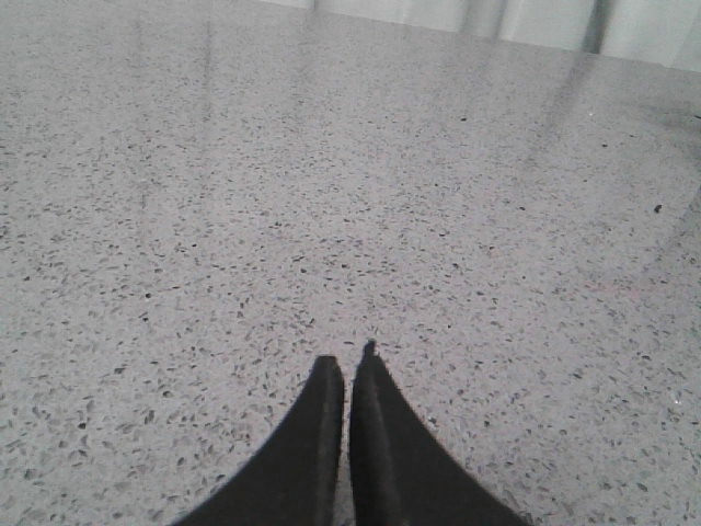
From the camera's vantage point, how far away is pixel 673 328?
0.219m

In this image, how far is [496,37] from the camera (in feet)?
1.910

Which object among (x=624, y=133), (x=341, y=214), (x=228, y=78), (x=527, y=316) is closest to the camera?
(x=527, y=316)

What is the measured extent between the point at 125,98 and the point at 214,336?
0.657 ft

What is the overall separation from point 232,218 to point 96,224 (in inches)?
2.09

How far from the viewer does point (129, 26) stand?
1.394ft

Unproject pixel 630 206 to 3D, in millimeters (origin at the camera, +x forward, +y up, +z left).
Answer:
(303, 19, -155)

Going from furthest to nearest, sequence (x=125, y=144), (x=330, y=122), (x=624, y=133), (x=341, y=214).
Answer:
1. (x=624, y=133)
2. (x=330, y=122)
3. (x=125, y=144)
4. (x=341, y=214)

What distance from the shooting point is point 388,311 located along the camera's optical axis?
20.1 centimetres

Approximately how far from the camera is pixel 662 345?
0.686 feet

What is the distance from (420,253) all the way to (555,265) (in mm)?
62

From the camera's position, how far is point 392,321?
197mm

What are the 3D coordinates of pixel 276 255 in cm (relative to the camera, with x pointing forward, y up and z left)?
(21.8, -0.6, 3.0)

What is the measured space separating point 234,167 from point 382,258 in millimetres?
95

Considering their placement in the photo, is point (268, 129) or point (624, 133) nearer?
point (268, 129)

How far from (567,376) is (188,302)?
13.4 centimetres

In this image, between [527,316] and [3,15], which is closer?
[527,316]

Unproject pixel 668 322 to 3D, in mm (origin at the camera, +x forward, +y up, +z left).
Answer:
(222, -33, -129)

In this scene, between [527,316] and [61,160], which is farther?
[61,160]

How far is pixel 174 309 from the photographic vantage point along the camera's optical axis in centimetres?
18.6

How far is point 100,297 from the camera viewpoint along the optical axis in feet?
0.607

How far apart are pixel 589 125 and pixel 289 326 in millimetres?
314

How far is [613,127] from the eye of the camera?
1.332ft
